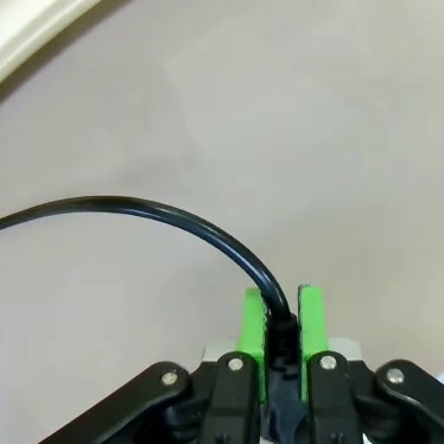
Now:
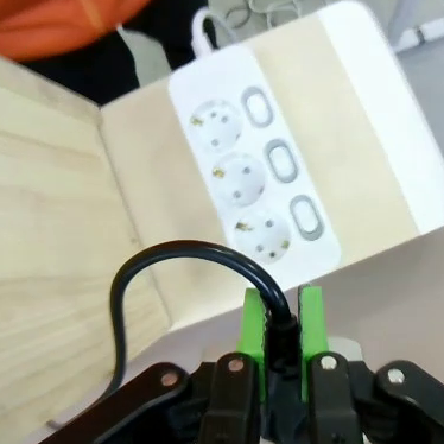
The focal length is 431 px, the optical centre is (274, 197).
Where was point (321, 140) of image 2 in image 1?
out of view
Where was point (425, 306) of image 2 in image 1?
out of view
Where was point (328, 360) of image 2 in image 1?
on the gripper
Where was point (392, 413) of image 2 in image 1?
on the gripper
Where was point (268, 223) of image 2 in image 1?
out of view
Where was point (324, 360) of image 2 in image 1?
on the gripper
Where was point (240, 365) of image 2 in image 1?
on the gripper
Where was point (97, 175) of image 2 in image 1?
out of view
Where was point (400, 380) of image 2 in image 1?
on the gripper
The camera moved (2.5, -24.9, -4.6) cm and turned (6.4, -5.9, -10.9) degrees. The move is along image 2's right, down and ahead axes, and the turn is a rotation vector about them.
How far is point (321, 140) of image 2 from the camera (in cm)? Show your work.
Same point in image 1: out of view, so can't triangulate
Estimated depth ≈ 33.3 cm
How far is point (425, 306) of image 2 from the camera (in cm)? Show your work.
Same point in image 1: out of view, so can't triangulate
Estimated depth ≈ 36.4 cm
